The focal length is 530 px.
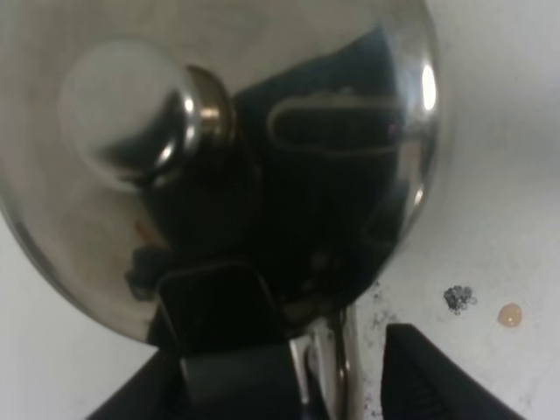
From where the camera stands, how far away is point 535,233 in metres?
0.173

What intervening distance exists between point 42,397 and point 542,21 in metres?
0.233

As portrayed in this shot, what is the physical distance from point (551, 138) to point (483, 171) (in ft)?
0.072

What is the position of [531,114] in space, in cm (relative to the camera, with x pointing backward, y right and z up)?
(-16.7, 7.9, 2.9)

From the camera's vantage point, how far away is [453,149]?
0.173 m

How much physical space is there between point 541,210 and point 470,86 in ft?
0.150

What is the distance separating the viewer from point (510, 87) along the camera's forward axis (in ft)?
0.546

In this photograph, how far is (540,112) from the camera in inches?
6.55

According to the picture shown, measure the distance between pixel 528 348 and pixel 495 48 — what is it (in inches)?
3.88

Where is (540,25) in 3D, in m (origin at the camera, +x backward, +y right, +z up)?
(-0.162, 0.079, 0.055)

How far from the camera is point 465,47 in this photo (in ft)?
0.546

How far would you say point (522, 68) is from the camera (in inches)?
6.50

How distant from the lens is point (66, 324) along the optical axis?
0.215 meters

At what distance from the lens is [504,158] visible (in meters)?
0.171

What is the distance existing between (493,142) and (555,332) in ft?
0.219

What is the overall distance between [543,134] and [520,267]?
0.142 ft

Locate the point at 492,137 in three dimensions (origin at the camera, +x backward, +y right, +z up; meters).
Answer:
(-0.170, 0.068, 0.022)

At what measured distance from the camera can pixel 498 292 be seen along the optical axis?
0.585 ft
